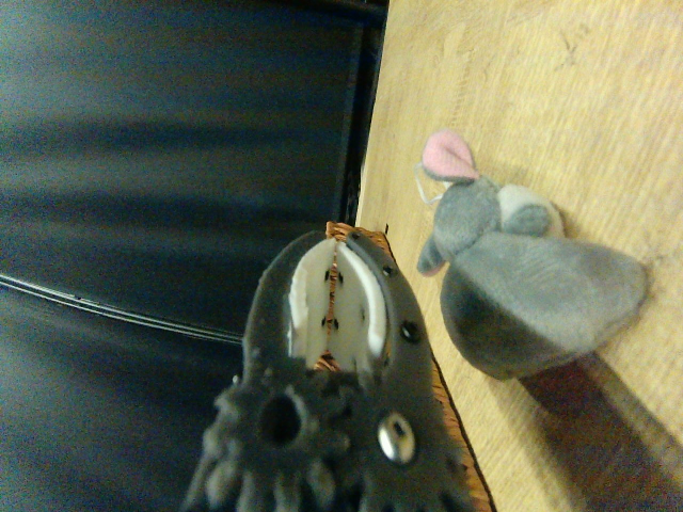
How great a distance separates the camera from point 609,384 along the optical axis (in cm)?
7.5

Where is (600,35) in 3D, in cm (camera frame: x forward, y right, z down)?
(9.2, 8.7, -6.0)

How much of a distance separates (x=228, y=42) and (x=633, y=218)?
0.67m

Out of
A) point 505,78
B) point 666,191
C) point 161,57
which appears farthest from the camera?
point 161,57

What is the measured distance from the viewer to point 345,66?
2.015 ft

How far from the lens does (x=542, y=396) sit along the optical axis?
9.7 cm

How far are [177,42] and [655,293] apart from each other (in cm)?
71.7

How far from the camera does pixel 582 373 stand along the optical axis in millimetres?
84

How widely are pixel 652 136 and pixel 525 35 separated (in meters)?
0.09

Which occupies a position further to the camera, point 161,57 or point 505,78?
point 161,57

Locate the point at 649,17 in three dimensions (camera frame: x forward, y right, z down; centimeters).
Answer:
(7.7, 8.7, -5.6)

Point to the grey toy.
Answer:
(523, 272)

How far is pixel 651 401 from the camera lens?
0.212ft

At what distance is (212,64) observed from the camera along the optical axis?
23.51 inches

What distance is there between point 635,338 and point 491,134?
0.348ft

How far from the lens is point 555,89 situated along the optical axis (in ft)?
0.36

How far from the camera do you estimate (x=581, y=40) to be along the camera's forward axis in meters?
0.10

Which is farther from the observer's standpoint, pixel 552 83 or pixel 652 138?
pixel 552 83
